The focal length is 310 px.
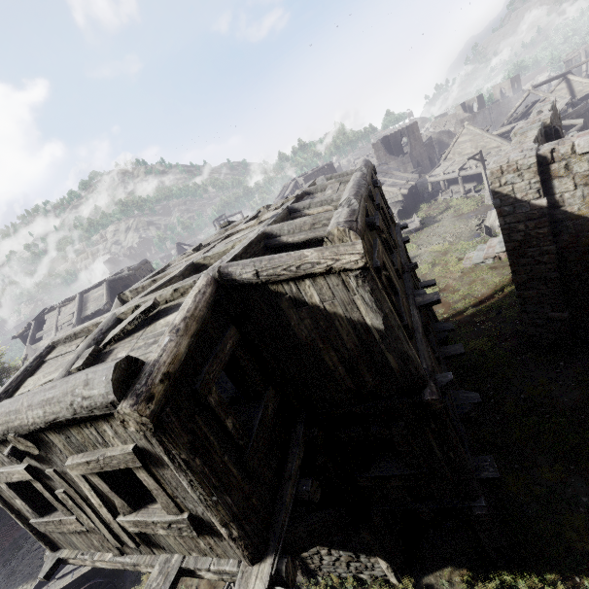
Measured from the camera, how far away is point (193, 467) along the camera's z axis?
3.50 meters

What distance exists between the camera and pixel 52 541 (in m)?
5.70

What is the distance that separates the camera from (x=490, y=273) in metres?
18.9

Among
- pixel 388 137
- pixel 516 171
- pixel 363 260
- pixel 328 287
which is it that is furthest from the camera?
pixel 388 137

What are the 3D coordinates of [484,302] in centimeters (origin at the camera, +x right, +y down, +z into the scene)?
(1043, 43, 1713)

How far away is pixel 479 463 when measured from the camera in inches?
250

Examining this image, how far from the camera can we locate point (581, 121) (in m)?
27.2

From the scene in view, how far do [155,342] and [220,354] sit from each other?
0.90 meters

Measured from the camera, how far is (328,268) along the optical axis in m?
4.46

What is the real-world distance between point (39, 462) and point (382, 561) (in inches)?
281

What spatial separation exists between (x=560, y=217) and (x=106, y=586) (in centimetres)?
1980

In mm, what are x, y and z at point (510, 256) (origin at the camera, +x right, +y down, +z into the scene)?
(7690, -1379, 11090)

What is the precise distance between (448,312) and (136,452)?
18.1 m

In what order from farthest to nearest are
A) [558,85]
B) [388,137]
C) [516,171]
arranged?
[388,137]
[558,85]
[516,171]

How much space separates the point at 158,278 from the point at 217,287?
13.7 feet

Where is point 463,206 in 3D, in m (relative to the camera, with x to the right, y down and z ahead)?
(16.36, -8.57, 30.19)

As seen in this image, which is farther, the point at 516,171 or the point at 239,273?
the point at 516,171

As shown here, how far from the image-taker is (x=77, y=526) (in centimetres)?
487

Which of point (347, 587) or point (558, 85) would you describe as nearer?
point (347, 587)

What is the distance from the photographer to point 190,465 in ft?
11.4

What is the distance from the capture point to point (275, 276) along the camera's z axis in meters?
4.75

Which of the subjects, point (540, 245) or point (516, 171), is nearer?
point (516, 171)

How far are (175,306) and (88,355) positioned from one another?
1.47 meters
